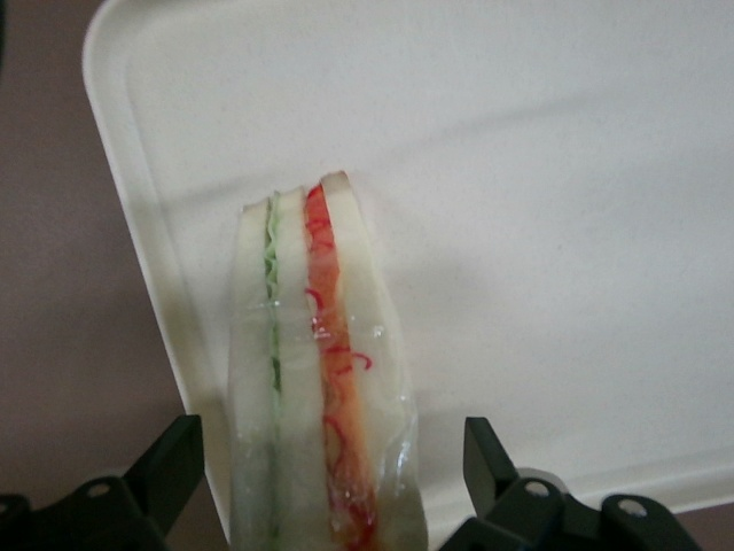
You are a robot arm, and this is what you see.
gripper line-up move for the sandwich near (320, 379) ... 0.4 centimeters to the left, 2.5 centimeters up
